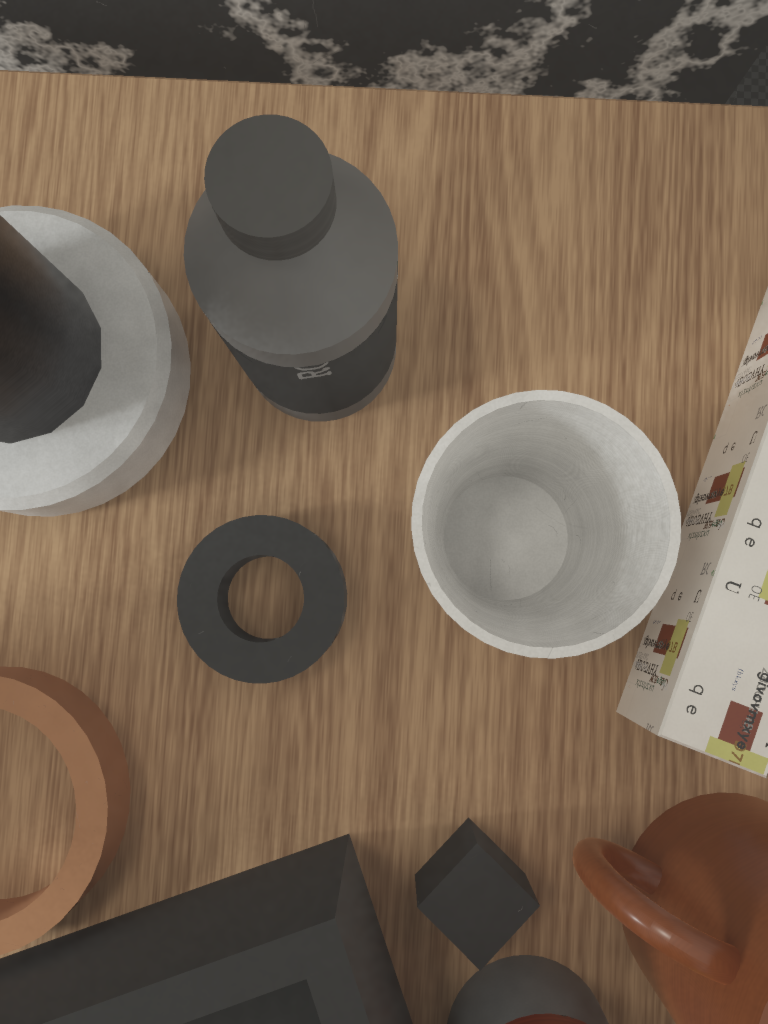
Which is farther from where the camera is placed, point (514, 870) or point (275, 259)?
point (514, 870)

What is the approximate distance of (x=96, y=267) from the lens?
0.281 metres

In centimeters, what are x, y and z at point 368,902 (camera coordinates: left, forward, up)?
(0.6, 28.6, -14.3)

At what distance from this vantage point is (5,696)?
0.278m

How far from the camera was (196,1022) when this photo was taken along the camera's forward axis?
0.944ft

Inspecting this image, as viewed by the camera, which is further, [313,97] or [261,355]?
[313,97]

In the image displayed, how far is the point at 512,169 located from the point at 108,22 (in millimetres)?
343

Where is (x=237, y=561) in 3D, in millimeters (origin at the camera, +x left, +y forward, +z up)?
(54, 287, -18)

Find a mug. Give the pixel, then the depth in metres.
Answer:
(704, 890), 0.238 metres

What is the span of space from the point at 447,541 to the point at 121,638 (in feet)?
0.435

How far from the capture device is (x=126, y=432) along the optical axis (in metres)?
0.275

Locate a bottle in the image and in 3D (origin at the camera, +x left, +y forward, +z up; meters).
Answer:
(296, 268), at (0.022, 0.198, 0.062)

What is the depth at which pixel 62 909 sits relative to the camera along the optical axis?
0.891 ft

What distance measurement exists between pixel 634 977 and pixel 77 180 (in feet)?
1.252

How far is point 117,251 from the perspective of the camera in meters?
0.281

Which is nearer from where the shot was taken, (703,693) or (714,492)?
(703,693)

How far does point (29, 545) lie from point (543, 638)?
20.4 centimetres

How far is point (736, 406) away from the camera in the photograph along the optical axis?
29.6 cm

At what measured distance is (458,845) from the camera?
0.920 feet
